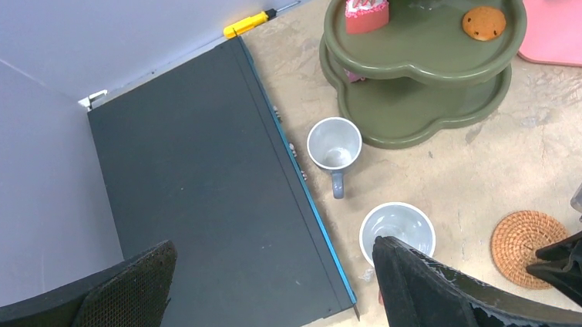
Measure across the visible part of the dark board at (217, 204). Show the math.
Actual size ≈ 28.4 cm
Opposite edges: (121, 247), (297, 170)
Size in pixels = √((297 − 121)² + (247 − 170)²) = 192 px
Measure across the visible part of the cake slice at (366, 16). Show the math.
Actual size ≈ 4.8 cm
Opposite edges: (346, 16), (388, 16)
Size in pixels = 388 − 346 = 42 px
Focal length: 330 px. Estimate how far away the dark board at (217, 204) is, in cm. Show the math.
Depth = focal length × actual size ÷ size in pixels = 330 × 28.4 ÷ 192 = 48.8 cm
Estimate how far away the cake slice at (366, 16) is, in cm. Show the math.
Depth = focal length × actual size ÷ size in pixels = 330 × 4.8 ÷ 42 = 37.7 cm
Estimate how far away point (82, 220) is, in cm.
52.2
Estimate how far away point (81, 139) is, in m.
0.596
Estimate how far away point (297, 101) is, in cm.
53.2
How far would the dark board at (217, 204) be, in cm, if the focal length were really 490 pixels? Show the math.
Depth = focal length × actual size ÷ size in pixels = 490 × 28.4 ÷ 192 = 72.5 cm
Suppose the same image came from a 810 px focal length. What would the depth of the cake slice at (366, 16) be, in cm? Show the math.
Depth = focal length × actual size ÷ size in pixels = 810 × 4.8 ÷ 42 = 92.6 cm
